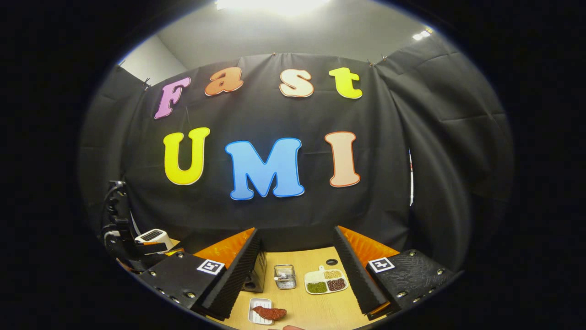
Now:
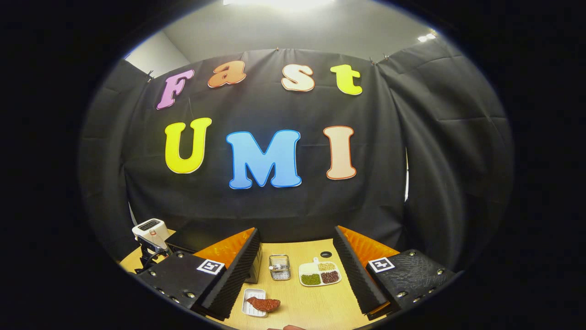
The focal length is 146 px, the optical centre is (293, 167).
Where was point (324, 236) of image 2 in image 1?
[329, 243]
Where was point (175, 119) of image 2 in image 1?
[173, 129]
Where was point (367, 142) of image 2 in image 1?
[370, 146]
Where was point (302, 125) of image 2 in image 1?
[303, 132]
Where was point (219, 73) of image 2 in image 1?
[215, 80]
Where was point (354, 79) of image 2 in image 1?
[353, 82]
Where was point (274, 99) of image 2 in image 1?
[273, 106]
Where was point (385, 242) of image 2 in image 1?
[389, 244]
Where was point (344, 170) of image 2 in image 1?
[347, 177]
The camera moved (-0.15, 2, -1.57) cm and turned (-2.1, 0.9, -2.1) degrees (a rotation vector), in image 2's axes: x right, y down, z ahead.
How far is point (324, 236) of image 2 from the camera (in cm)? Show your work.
In image 1: (329, 243)
Lens distortion: too large to triangulate
Depth ≈ 66.8 cm
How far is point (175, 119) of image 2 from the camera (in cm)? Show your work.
In image 1: (173, 129)
Lens distortion: too large to triangulate
Depth ≈ 55.6 cm
